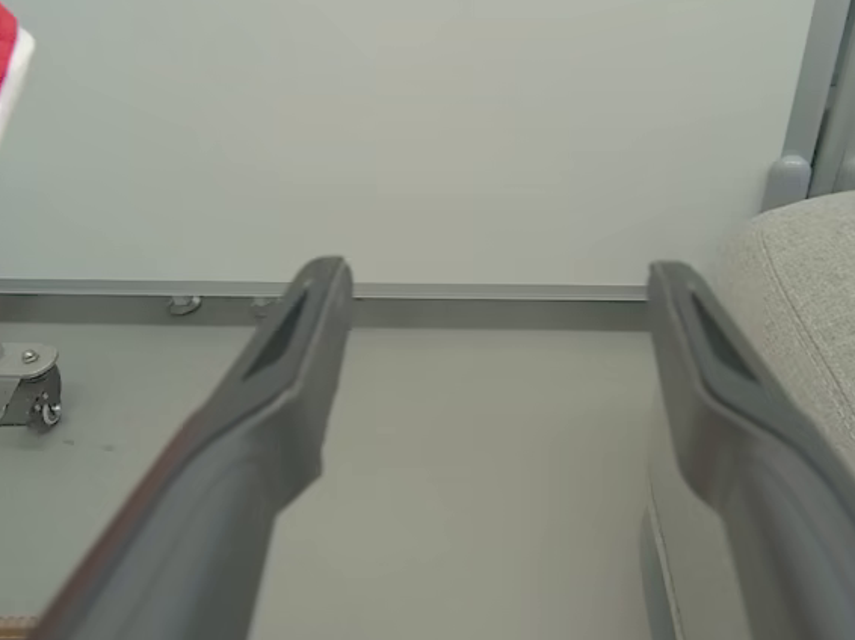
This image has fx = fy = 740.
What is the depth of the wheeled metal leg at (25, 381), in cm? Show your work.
True size ≈ 7.7 cm
Edges: (17, 425), (32, 345)
Size in pixels = √((32 − 17)² + (425 − 345)²) = 81 px
Depth = focal length × true size ÷ size in pixels = 740 × 7.7 ÷ 81 = 70.3 cm
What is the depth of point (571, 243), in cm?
77.3
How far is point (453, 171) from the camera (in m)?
0.736
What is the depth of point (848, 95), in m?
0.678
